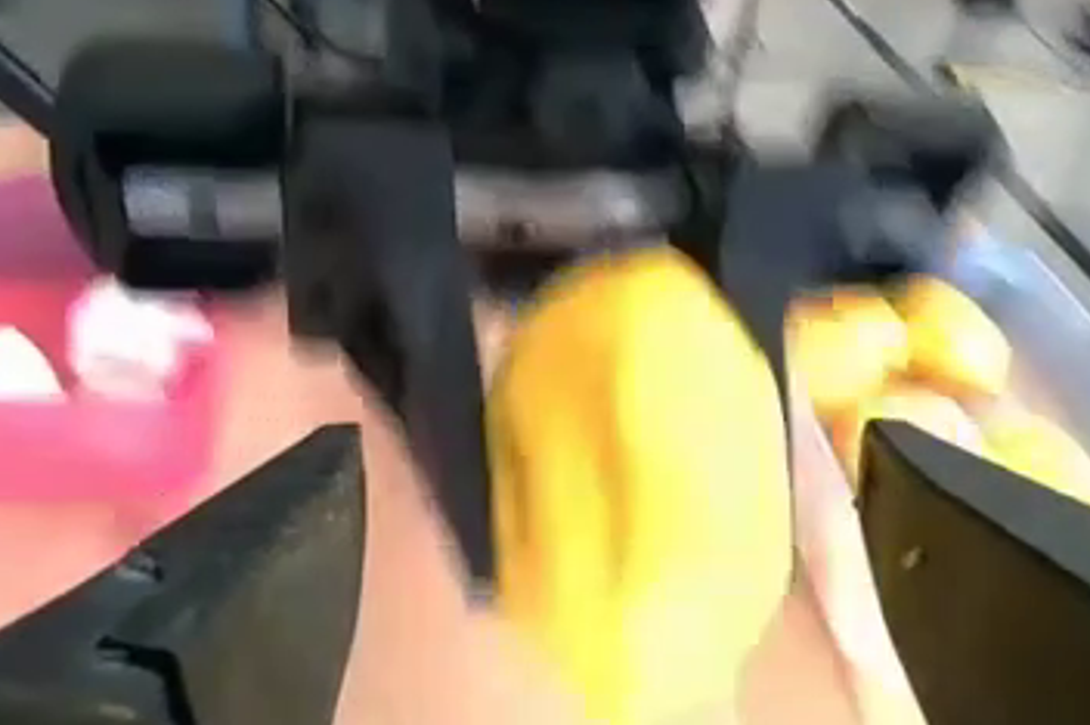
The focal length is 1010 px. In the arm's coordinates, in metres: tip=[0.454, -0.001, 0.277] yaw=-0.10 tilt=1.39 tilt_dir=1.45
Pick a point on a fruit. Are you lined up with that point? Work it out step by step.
Fruit: at (630, 407)
Spot straight below the gripper: (565, 685)
Offset right in the picture: about 0.006 m
Offset up in the picture: about 0.023 m
Picture right, in the arm's axes = (cos(yaw), sin(yaw)) = (cos(-0.10), sin(-0.10)) = (0.995, -0.100)
Picture up, in the arm's axes = (-sin(yaw), cos(yaw)) = (0.100, 0.995)
Move = offset right * picture right + offset up * picture up = 0.006 * (0.995, -0.100) + 0.023 * (0.100, 0.995) = (0.008, 0.022) m
New position = tip + move = (0.454, -0.001) + (0.008, 0.022) = (0.462, 0.021) m
Distance to move = sqrt(0.008^2 + 0.022^2) = 0.023 m
Lined up (within 0.02 m)? 0.023 >= 0.02, so no
